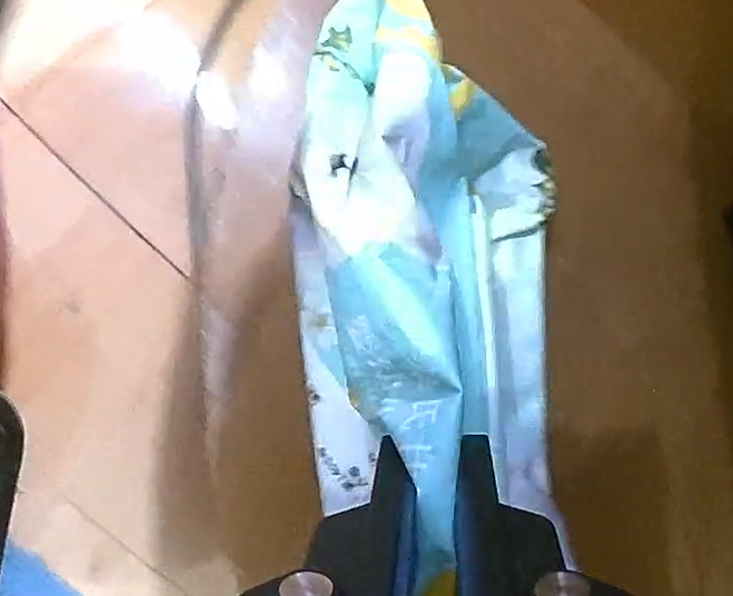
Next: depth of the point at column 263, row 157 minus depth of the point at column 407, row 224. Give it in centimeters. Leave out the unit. 13.2
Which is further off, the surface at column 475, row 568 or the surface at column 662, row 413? surface at column 662, row 413
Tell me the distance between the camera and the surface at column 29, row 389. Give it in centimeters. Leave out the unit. 31.8
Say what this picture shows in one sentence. A black gripper has its two jaws at the lower end of a crumpled, light blue and white printed item, with a brown surface behind it.
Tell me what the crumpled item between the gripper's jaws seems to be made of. It seems to be made of thin, flexible plastic.
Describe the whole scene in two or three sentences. A black two-fingered gripper reaches in from the bottom edge toward a crumpled light blue and white item with yellow and dark printed details. The item is in front of a brown and tan surface with bright glare at the upper left. Dark thin lines cross the lighter left side, and a bit of blue shows in the lower left corner.
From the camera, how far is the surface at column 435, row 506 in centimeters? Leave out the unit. 11.2
